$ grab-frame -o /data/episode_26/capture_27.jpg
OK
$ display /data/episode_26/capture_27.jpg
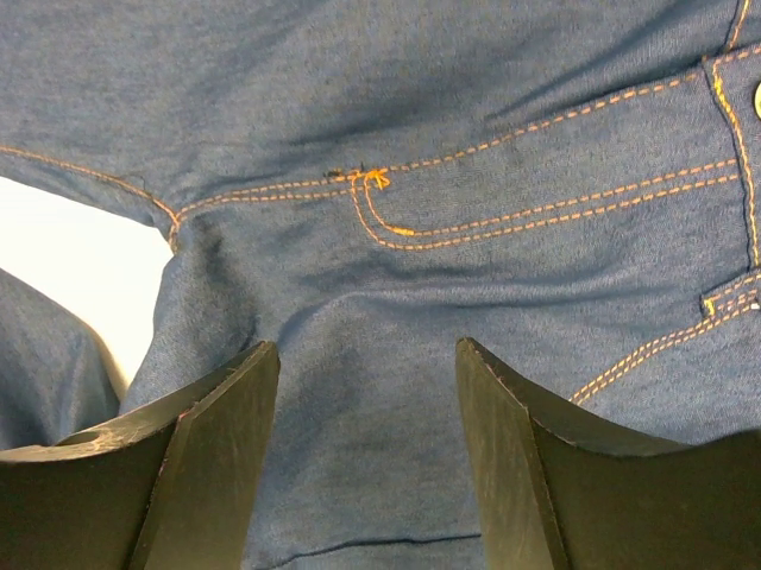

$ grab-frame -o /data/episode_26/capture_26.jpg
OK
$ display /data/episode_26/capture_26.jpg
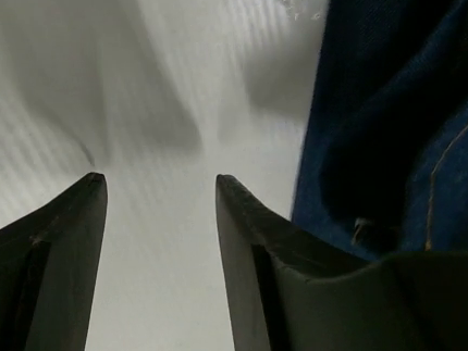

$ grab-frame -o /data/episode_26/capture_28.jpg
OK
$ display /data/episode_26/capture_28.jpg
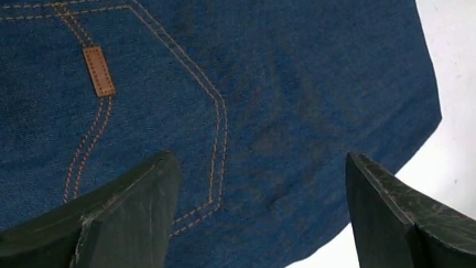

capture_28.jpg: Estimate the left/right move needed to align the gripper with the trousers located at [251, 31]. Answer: 0.011 m left
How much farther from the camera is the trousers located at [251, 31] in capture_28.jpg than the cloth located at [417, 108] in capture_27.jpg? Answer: 0.070 m
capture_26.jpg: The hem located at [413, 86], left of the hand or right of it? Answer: right
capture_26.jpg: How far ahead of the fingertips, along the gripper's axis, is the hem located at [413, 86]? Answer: around 0.022 m
